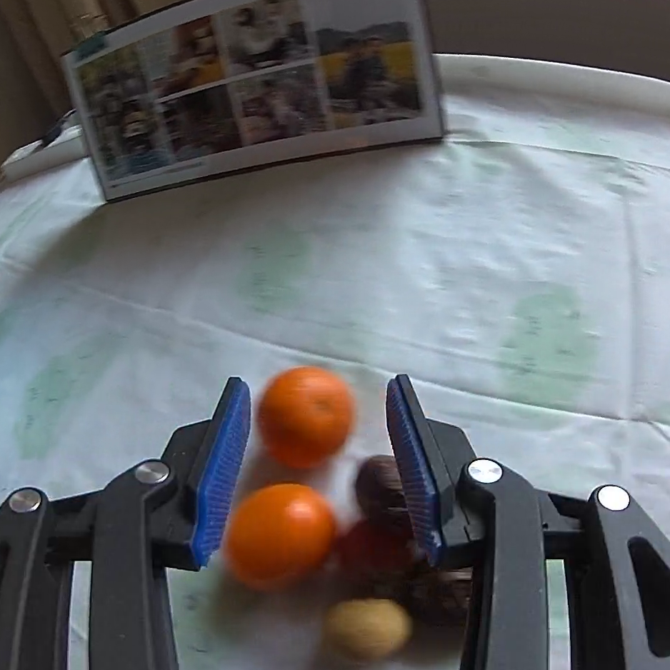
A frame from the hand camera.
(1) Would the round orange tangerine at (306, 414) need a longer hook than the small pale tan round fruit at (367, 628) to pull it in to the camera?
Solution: yes
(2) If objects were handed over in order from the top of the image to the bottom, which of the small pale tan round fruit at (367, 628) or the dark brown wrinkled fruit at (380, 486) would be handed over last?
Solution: the small pale tan round fruit
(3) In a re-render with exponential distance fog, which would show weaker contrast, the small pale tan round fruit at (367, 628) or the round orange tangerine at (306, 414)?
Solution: the round orange tangerine
